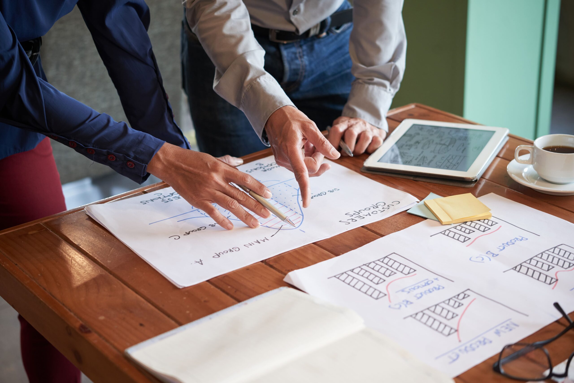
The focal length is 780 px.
1. Depth to the white paper with diagram at [244, 246], please. Answer in a sentence.
I'd say 1.20 meters.
2. How far away does the blue jeans at [290, 69] sit from the point where this was shot? Tell me briefly.
Looks like 1.70 meters.
3. Is the silver ballpoint pen at [267, 205] nearer the camera than the white tablet at [438, 149], or is it the reverse? Answer in a sentence.
It's the silver ballpoint pen.
4. What's farther from the viewpoint: pixel [273, 57] or pixel [527, 194]? Tell me briefly.
Pixel [273, 57], I'd say.
5. I wonder if pixel [409, 324] is further away from the camera than pixel [261, 91]. Answer yes or no.
no
